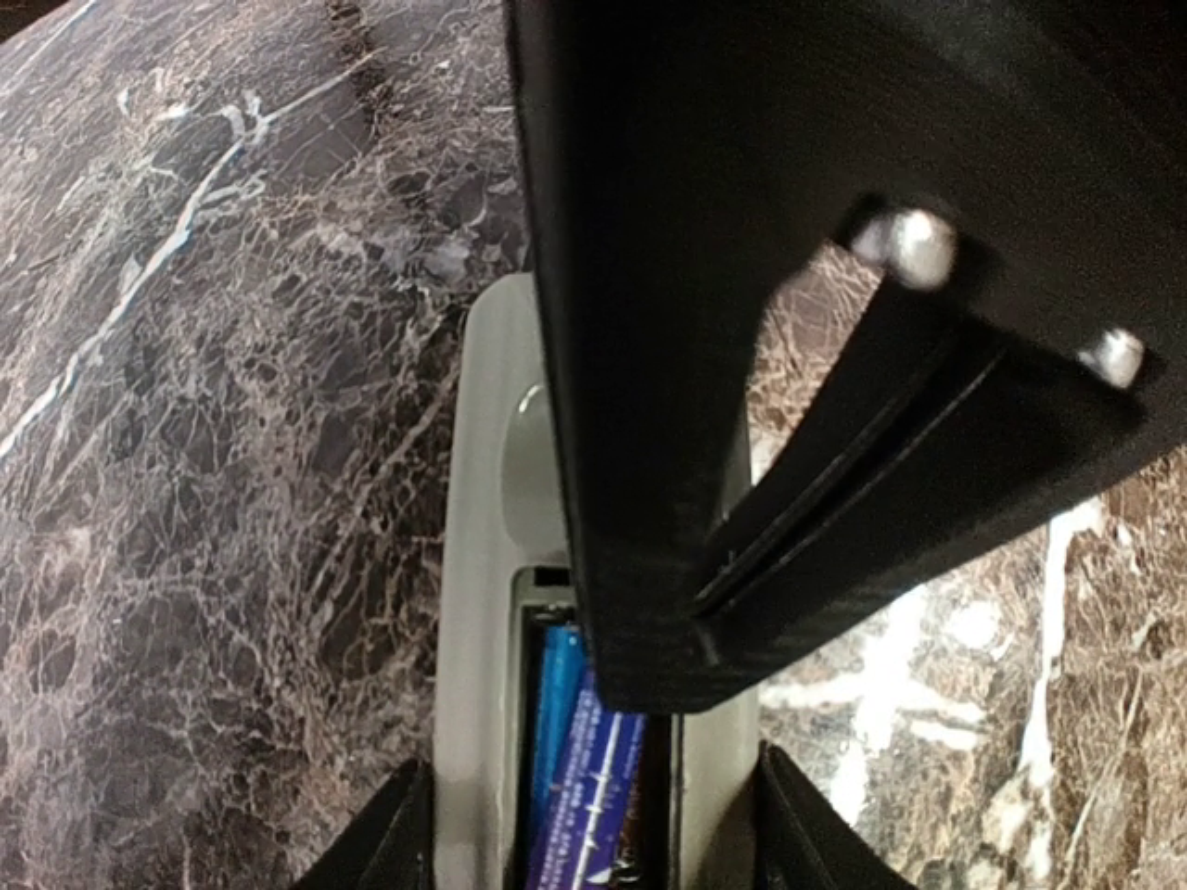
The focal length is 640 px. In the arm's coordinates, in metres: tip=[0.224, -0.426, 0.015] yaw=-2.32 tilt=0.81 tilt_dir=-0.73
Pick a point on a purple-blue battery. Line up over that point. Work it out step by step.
Purple-blue battery: at (575, 848)
Where the gripper would land: (593, 784)
Error right in the picture ~ -0.002 m
Error up in the picture ~ -0.006 m
Picture right, in the arm's axes = (cos(yaw), sin(yaw)) = (cos(-2.32), sin(-2.32)) = (-0.681, -0.732)
Picture up, in the arm's axes = (-sin(yaw), cos(yaw)) = (0.732, -0.681)
Move = error right * picture right + error up * picture up = -0.002 * (-0.681, -0.732) + (-0.006) * (0.732, -0.681) = (-0.003, 0.006) m
Target = tip + move = (0.224, -0.426) + (-0.003, 0.006) = (0.221, -0.420) m
Length of the move = sqrt((-0.003)**2 + 0.006**2) = 0.007 m
Already lined up (within 0.02 m)? 0.007 < 0.02, so yes
